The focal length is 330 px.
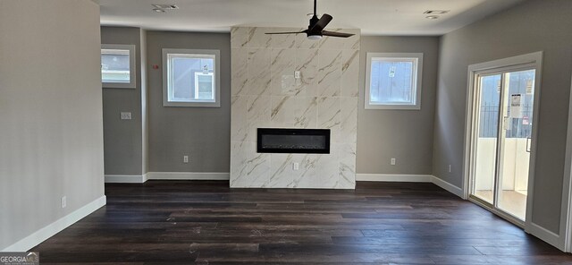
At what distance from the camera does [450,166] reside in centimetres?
577

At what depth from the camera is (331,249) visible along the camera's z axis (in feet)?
10.9

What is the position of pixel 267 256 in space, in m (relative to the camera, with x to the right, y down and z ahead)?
(-0.17, 1.18, 3.13)

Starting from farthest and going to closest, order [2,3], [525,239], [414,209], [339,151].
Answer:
[339,151]
[414,209]
[525,239]
[2,3]

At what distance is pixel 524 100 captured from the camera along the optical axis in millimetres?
4074

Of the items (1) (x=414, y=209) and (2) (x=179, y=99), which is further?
(2) (x=179, y=99)

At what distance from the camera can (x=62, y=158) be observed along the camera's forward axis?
12.1ft

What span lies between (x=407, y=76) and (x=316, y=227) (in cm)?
381

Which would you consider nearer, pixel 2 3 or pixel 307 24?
pixel 2 3

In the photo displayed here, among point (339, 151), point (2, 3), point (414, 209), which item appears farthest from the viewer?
point (339, 151)

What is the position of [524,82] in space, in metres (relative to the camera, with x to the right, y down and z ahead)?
(2.95, -0.61, 4.09)

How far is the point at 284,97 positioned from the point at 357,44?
1544 millimetres

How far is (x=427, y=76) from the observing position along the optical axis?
6.26m

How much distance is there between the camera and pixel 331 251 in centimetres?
329

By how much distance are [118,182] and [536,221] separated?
20.7 feet

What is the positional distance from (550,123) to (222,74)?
4.95 meters

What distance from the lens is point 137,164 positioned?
19.7 feet

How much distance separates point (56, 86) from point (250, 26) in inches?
120

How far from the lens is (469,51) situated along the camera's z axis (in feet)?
16.9

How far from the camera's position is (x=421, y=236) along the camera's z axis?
12.1 ft

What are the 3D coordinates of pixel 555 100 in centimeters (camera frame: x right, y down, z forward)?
(287, -34, 351)

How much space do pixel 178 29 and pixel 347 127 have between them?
3508 millimetres

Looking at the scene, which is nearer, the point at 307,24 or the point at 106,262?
the point at 106,262
